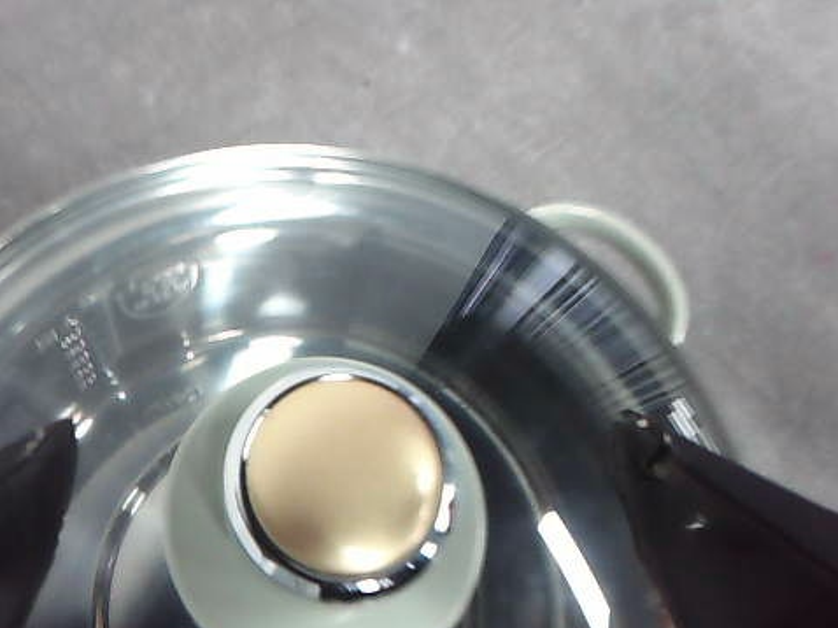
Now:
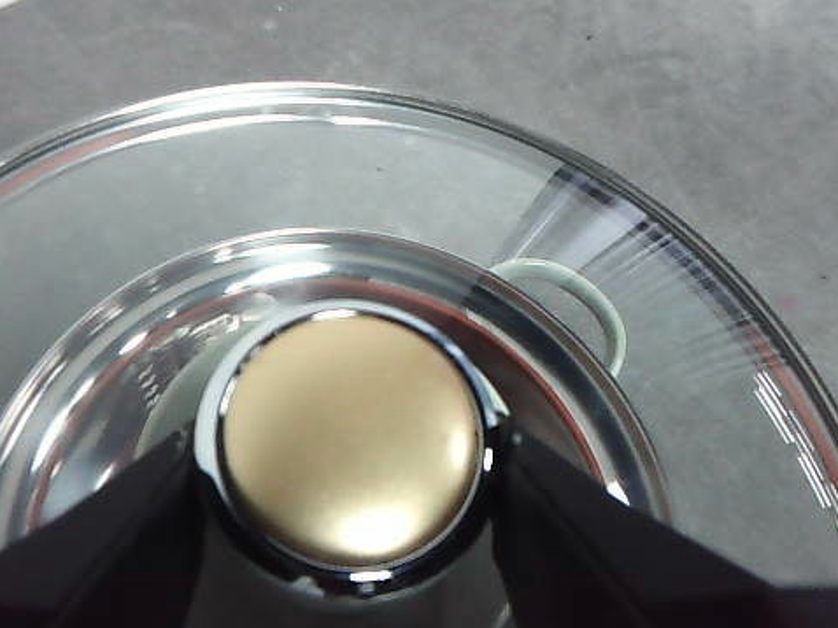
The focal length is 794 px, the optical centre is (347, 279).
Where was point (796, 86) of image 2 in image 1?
[834, 13]
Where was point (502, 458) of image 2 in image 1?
on the gripper
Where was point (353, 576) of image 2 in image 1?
moved
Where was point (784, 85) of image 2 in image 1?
[821, 10]
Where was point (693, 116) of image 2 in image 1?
[722, 42]
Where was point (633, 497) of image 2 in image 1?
moved
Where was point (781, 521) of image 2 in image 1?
hidden
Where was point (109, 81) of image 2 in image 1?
out of view
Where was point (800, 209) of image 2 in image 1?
[837, 153]
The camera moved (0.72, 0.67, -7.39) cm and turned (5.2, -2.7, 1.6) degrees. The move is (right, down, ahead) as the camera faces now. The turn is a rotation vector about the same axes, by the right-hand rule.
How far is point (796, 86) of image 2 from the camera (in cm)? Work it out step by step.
Match in image 1: (834, 13)
Lens distortion: small
Corrected for the turn = (834, 13) rotated by (-5.2, 2.7, -1.6) degrees = (866, 70)
Disparity in x = 866 - 796 = 70 px
Pixels from centre = 866 - 347 = 519 px
Depth = (focal length · move right - pixels from centre · move ahead) / disparity = (794 · 0.72 - 519 · (-7.39)) / 70 = (571.68 - (-3835.41)) / 70 = 4407.09 / 70 = 63.0 cm
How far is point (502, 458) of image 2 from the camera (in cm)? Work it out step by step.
Match in image 1: it moves with the camera, so can't triangulate
Depth by eye ≈ 11.5 cm
